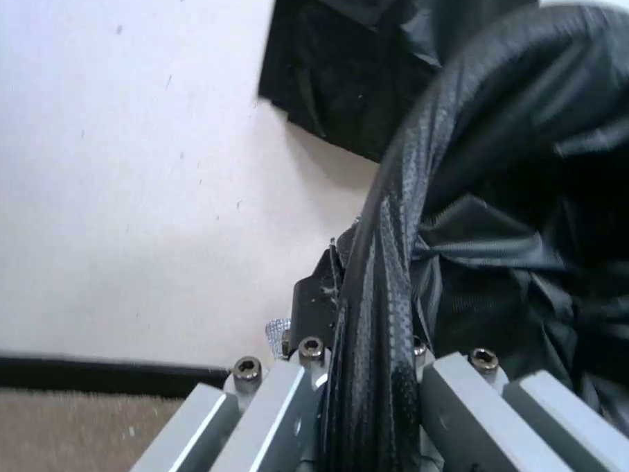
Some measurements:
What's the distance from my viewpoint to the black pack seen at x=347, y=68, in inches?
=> The depth is 14.6in.
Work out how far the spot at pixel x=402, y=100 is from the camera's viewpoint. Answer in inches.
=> Roughly 14.7in from the viewpoint.
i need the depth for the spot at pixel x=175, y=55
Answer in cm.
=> Approximately 37.7cm.
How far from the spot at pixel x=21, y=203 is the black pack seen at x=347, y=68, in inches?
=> Approximately 16.0in.
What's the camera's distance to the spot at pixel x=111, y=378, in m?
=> Close to 0.527m.
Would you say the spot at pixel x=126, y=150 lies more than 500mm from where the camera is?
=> no
